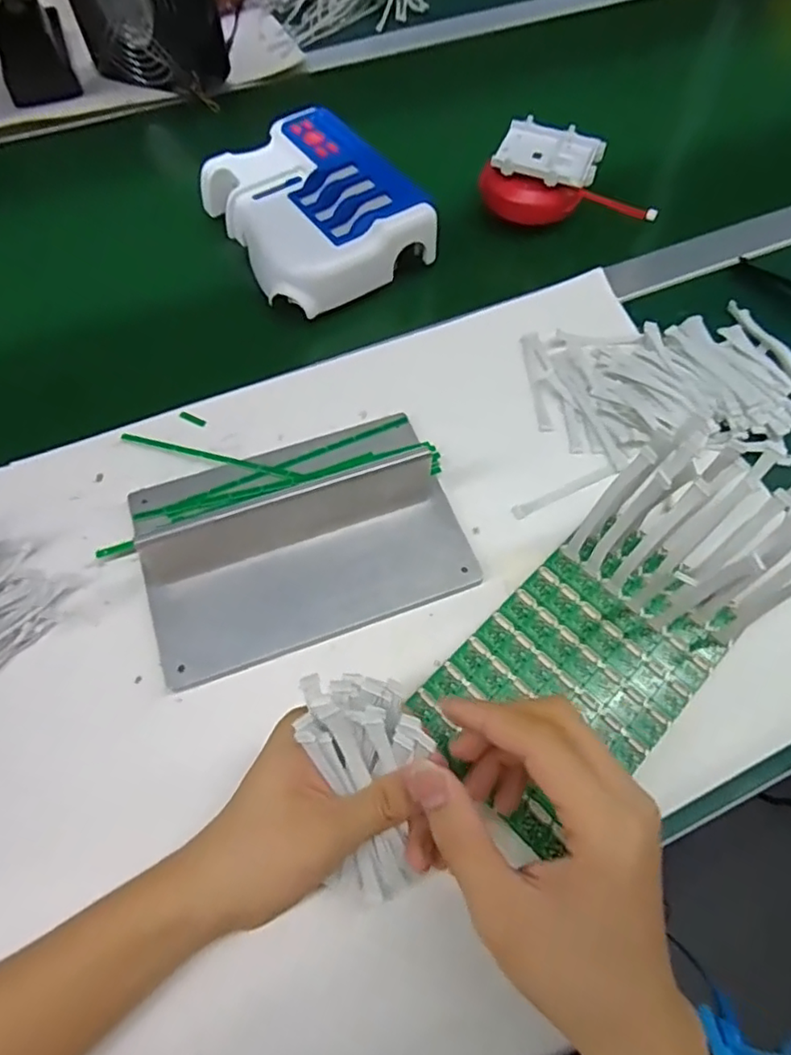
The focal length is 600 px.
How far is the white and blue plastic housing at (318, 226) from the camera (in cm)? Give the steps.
Opposite edges: (259, 289), (426, 194)
True size ≈ 16.0 cm
Size in pixels = √((426 - 259)² + (289 - 194)²) = 192 px
Distance from the camera = focal length · true size / size in pixels = 600 · 16.0 / 192 = 50.0 cm
